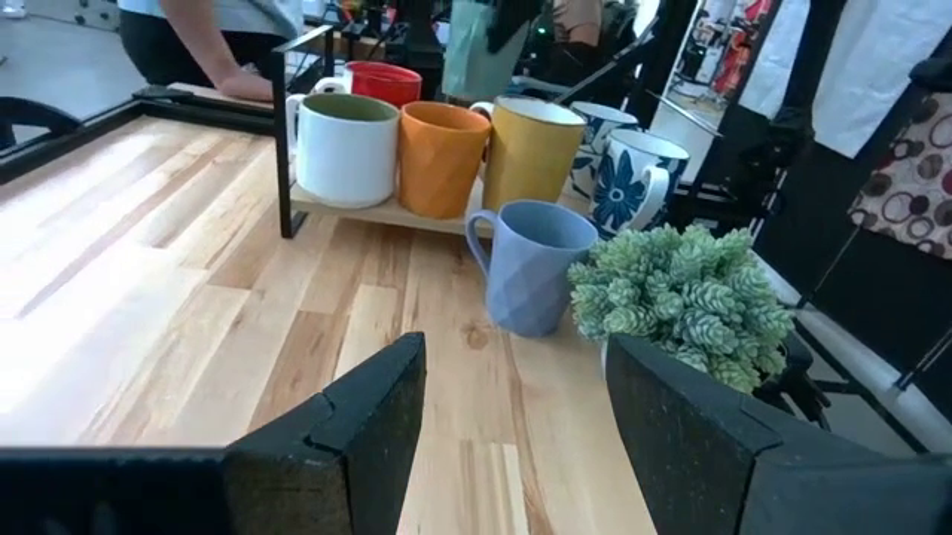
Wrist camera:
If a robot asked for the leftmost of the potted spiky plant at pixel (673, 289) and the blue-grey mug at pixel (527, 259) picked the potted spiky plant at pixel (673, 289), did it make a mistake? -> yes
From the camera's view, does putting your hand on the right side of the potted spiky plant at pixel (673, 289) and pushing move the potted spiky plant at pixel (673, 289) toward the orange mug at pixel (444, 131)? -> yes
